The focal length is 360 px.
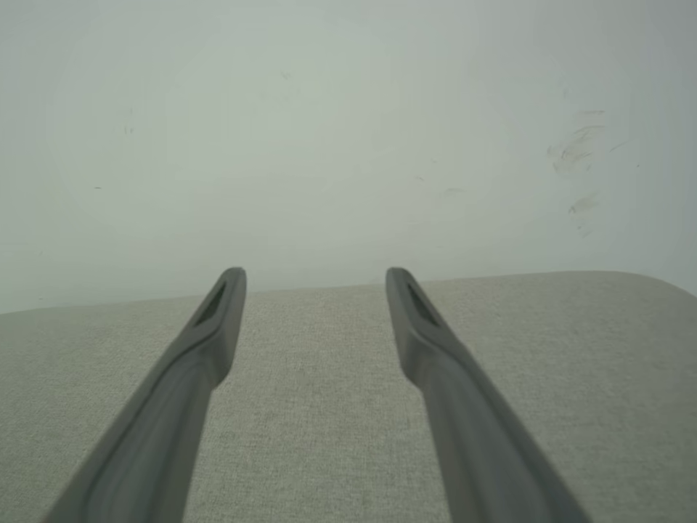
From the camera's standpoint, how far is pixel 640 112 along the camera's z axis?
0.553 metres

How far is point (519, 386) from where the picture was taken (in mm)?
288

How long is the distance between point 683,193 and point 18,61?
115.7 centimetres

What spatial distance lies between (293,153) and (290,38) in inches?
6.79

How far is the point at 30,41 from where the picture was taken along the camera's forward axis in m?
0.533

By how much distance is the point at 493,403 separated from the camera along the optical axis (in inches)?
2.68

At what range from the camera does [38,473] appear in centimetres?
23.8

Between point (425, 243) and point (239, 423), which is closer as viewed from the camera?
point (239, 423)

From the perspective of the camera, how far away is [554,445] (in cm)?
24.1

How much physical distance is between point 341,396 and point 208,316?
0.223 metres

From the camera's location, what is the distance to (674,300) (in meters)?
0.389

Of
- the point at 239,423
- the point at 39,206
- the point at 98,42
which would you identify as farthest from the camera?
the point at 39,206

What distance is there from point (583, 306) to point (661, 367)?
0.322 ft

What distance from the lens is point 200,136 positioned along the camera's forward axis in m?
0.591

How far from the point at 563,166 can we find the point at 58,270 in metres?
1.012

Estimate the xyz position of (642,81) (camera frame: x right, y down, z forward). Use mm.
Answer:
(430, -263, 535)

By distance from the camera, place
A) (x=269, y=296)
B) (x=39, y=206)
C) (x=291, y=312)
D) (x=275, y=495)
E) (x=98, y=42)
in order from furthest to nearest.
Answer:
(x=39, y=206) → (x=98, y=42) → (x=269, y=296) → (x=291, y=312) → (x=275, y=495)

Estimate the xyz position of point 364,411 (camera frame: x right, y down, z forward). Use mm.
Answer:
(12, 115, 273)

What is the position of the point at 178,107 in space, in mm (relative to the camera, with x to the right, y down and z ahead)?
(-290, -266, 573)

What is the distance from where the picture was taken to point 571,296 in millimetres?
409

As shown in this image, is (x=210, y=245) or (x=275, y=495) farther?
(x=210, y=245)

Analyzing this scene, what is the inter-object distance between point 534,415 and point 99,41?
2.544 ft
